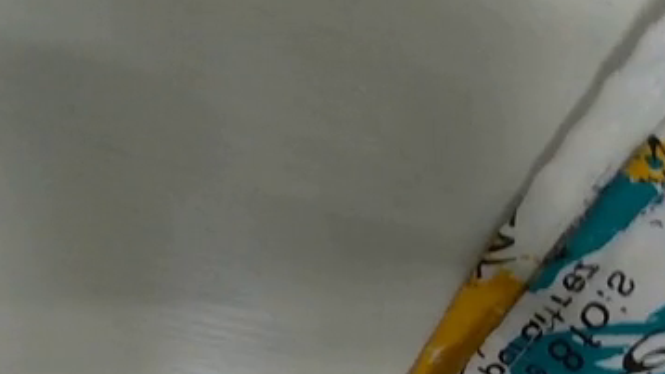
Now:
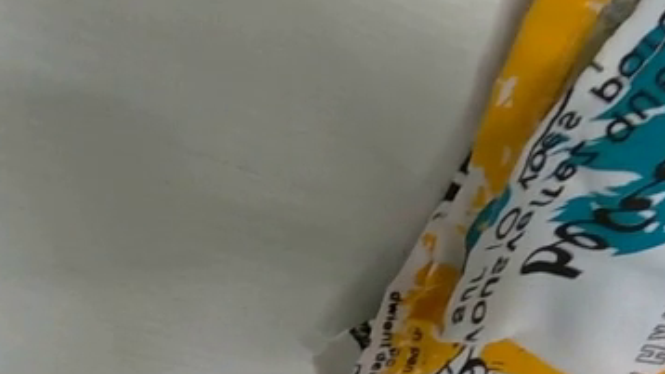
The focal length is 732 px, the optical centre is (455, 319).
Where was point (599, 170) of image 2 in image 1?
moved
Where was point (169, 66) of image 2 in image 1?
out of view
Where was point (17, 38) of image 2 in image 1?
out of view
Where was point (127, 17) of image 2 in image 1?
out of view
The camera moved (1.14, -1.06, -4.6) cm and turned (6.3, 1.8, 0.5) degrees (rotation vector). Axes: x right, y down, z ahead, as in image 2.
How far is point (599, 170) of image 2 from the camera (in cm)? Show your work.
In image 1: it moved, so can't triangulate
Depth ≈ 15.7 cm
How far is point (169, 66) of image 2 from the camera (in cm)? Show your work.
In image 1: out of view, so can't triangulate
Depth ≈ 14.2 cm
